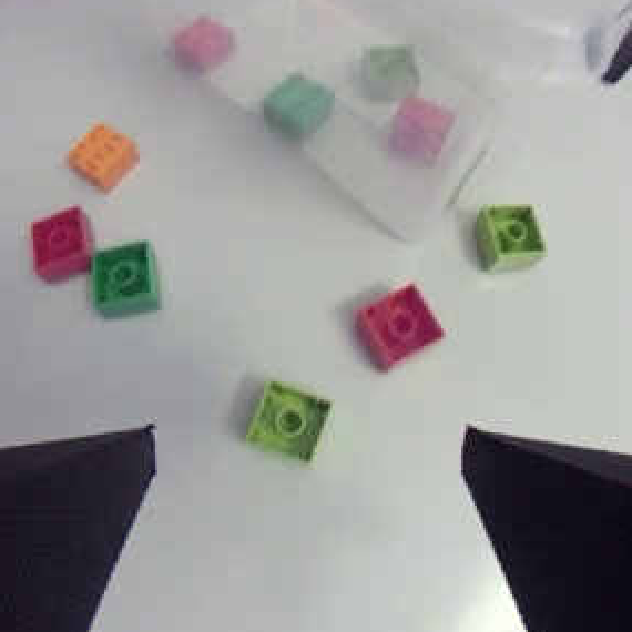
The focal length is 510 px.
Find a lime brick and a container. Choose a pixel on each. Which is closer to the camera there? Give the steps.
Lime brick: at (289, 418), depth ≈ 23.2 cm
Container: at (457, 160), depth ≈ 18.6 cm
Comparison: 18.6 < 23.2
Closer to the camera: container
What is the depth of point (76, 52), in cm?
32.8
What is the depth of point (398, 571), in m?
0.22
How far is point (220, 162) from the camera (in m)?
0.29
